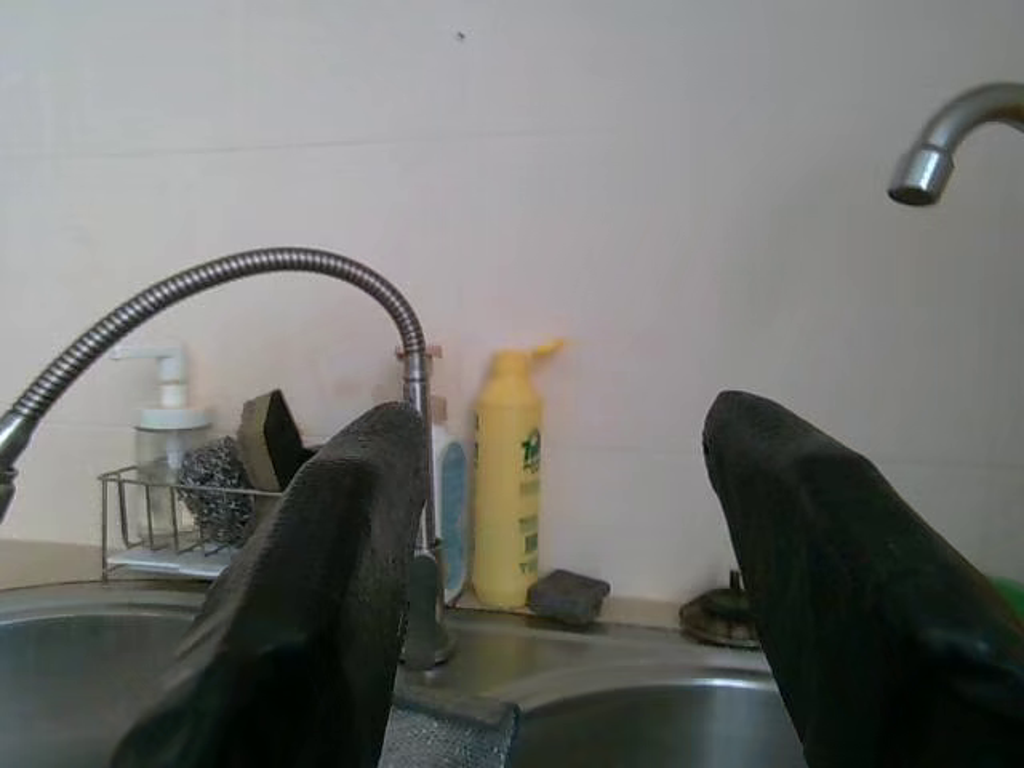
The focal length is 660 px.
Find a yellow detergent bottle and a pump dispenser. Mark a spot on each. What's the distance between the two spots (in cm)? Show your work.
Yellow detergent bottle: at (509, 480), depth ~ 48.6 cm
Pump dispenser: at (160, 426), depth ~ 52.2 cm
Offset in the image plane ~ 28.2 cm
Depth offset = 52.2 - 48.6 = 3.6 cm
Total distance = sqrt(offset in the image plane**2 + depth offset**2) = sqrt(28.2**2 + 3.6**2) = 28.4 cm
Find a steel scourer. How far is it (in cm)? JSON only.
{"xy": [215, 479], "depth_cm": 50.3}
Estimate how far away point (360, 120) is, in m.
0.540
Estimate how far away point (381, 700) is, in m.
0.072
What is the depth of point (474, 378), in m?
0.523
